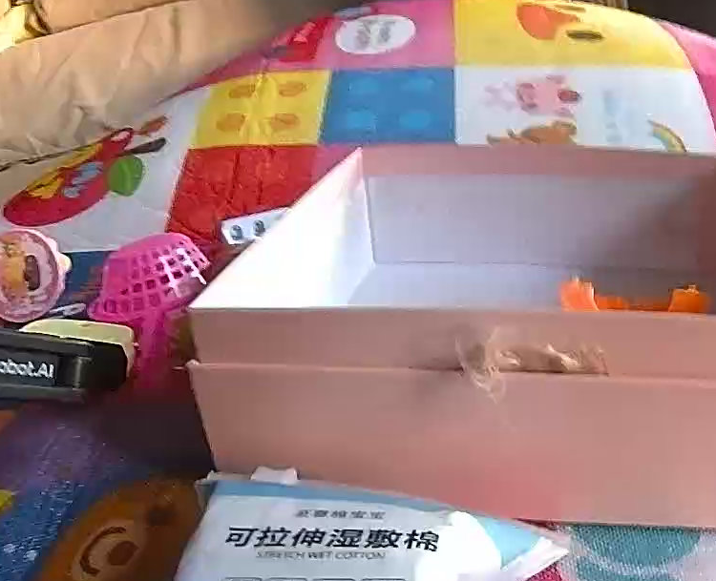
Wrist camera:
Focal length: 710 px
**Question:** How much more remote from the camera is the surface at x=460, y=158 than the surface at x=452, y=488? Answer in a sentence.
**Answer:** Along the optical axis, the surface at x=460, y=158 lies beyond the surface at x=452, y=488 by 15.4 centimetres.

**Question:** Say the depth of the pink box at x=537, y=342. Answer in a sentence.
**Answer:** The scene depth at the pink box at x=537, y=342 is 17.4 centimetres.

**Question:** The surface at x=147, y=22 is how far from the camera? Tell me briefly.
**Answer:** The scene depth at the surface at x=147, y=22 is 130.8 centimetres.

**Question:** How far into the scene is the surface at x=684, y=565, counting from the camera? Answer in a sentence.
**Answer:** Looking through the camera, the surface at x=684, y=565 is about 17.4 centimetres away.

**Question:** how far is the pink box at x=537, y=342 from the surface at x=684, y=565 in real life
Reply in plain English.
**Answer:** Straight-line distance, the surface at x=684, y=565 to the pink box at x=537, y=342: 7.8 centimetres.

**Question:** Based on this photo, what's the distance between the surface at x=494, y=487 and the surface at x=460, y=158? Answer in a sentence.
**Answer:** The estimated distance from the surface at x=460, y=158 to the surface at x=494, y=487 is 20.0 centimetres.

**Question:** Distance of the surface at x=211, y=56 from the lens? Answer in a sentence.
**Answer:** The z-distance from the camera to the surface at x=211, y=56 is 129.9 centimetres.

